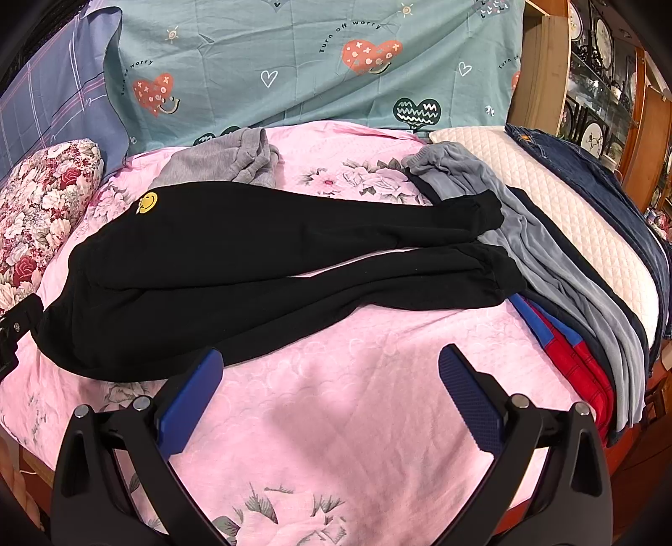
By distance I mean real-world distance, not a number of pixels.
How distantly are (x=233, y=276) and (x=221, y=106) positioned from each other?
0.54m

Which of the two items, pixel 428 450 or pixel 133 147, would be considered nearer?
pixel 428 450

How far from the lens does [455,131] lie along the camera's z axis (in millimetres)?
536

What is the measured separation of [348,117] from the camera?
2.040 feet

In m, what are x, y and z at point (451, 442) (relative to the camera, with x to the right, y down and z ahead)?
(0.103, 0.146, 0.173)

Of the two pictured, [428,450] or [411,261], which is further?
[411,261]

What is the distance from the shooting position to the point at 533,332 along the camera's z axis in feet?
0.85

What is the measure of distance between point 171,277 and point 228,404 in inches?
7.66

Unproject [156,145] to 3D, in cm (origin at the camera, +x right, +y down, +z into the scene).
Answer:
(-55.7, -40.6, 59.9)

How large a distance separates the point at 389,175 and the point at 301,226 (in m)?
0.25

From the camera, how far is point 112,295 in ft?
0.92

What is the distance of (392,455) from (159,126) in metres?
0.91

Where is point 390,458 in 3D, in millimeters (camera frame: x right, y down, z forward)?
(48, 152, 170)

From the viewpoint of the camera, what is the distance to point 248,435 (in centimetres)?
18.5

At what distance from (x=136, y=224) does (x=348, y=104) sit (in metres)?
0.59

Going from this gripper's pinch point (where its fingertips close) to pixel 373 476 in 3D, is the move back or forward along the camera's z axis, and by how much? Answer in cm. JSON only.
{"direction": "forward", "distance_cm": 2.9}

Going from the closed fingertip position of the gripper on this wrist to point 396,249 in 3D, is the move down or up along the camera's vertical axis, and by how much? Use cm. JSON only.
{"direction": "up", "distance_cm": 7.2}

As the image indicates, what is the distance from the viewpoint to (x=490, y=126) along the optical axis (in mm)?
518

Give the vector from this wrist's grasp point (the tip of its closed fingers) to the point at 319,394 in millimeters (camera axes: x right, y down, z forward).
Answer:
(-13, 73, 91)

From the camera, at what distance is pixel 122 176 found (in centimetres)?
50.8

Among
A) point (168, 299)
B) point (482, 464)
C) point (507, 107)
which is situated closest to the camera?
point (482, 464)

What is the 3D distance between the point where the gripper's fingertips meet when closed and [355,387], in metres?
0.12

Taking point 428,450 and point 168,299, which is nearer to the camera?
point 428,450

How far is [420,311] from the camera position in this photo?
29.1cm

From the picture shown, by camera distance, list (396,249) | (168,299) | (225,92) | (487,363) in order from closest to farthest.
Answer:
(487,363) < (168,299) < (396,249) < (225,92)

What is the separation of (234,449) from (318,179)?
1.516 feet

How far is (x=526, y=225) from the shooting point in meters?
0.35
